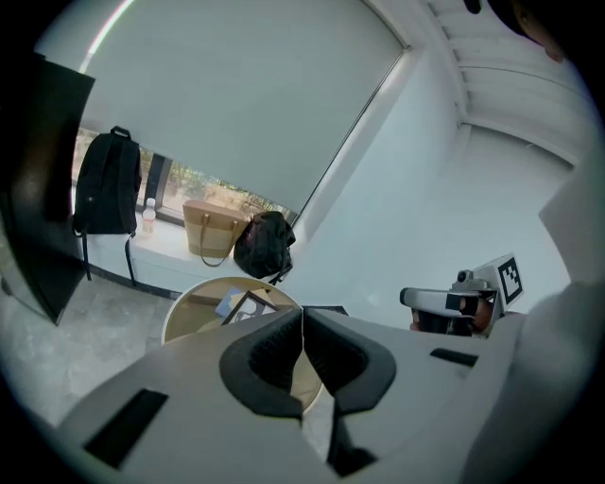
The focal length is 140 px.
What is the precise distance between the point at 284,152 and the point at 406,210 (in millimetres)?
1125

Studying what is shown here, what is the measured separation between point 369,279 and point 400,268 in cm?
34.8

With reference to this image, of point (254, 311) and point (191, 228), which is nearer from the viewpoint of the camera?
point (254, 311)

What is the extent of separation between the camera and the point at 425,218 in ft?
3.923

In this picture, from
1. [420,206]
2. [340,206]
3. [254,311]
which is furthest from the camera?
[420,206]

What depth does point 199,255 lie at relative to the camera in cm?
70.0

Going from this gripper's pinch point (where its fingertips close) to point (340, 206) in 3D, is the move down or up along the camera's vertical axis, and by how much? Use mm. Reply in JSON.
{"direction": "up", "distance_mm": 259}

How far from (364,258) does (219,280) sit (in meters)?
1.114

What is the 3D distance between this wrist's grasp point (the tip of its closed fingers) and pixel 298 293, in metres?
1.050

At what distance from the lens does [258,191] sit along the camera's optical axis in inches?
32.15

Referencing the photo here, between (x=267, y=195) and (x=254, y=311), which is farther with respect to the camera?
(x=267, y=195)

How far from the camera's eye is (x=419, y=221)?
1243 millimetres

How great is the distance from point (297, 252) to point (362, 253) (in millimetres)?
584

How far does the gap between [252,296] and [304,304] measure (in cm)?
81.8

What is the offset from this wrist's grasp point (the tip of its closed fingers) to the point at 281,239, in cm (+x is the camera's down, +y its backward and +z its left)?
(-6.0, -57.1, 10.8)

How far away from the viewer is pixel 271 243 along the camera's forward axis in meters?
0.654

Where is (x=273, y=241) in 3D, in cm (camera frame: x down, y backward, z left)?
(0.3, -65.6, 13.2)

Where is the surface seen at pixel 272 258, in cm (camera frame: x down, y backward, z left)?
(8.6, -68.4, 14.2)

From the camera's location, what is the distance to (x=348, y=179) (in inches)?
30.22

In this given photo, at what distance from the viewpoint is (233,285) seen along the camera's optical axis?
0.615m

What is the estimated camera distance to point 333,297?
1.357 m

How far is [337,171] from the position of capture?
867 mm

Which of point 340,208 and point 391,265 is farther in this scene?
point 391,265

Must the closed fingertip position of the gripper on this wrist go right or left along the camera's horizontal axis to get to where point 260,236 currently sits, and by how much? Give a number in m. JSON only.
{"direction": "left", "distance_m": 0.207}

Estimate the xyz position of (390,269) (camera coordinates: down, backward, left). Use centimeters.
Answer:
(30.6, -135.8, -93.6)

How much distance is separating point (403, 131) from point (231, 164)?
1131 millimetres

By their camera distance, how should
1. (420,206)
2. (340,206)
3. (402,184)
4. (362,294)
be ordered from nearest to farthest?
(340,206)
(402,184)
(420,206)
(362,294)
